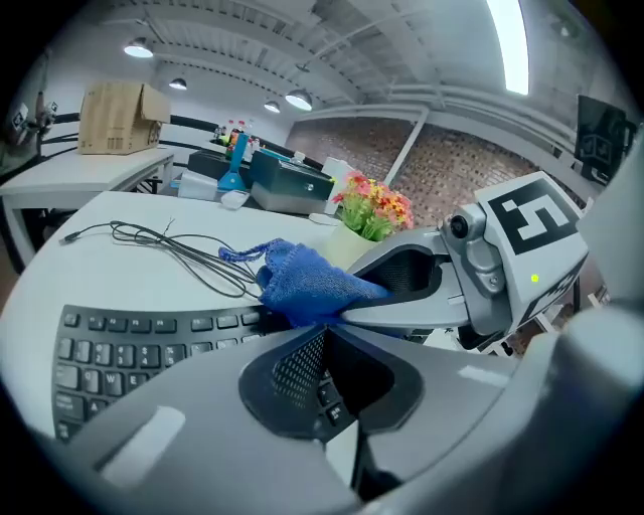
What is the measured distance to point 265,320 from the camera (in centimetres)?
12.1

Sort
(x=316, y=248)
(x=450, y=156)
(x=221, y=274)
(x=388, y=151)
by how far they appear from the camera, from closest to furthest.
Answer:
(x=221, y=274)
(x=316, y=248)
(x=450, y=156)
(x=388, y=151)

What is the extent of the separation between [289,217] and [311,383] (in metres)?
0.384

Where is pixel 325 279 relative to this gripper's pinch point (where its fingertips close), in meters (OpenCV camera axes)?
(-0.007, -0.035, -0.002)

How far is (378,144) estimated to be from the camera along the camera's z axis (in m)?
2.237

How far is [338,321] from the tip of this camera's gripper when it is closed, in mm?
8

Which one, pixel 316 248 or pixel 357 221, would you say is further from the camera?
pixel 316 248

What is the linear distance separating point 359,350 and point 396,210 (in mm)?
254

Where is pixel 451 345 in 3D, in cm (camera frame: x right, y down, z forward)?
(28.1, 20.2, 24.6)

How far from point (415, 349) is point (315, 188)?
455 millimetres

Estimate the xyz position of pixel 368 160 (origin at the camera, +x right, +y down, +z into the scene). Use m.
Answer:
(0.809, -1.683, 2.419)

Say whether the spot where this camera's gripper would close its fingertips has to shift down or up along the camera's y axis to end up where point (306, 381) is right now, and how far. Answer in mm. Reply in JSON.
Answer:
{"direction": "down", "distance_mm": 24}

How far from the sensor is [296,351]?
2.77 inches

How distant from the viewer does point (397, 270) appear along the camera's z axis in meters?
0.141

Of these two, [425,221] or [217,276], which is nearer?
[217,276]

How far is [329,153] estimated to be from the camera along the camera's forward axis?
3228mm

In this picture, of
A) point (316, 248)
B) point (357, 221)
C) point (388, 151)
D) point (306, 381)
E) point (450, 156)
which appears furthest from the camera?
point (388, 151)

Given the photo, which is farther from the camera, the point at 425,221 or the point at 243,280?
the point at 425,221

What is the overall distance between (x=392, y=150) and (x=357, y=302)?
2.792 m

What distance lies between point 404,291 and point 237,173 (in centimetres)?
51.0

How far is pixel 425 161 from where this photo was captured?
1685mm

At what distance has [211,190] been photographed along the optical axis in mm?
289

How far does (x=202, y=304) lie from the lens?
126mm

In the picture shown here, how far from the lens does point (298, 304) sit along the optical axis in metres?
0.103

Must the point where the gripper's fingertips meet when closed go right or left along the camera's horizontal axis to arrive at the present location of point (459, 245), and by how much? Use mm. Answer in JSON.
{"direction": "right", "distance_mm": 99}

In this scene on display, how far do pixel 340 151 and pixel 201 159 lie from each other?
3381 millimetres

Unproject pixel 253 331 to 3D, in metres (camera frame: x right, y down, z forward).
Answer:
(-0.057, 0.063, 0.109)
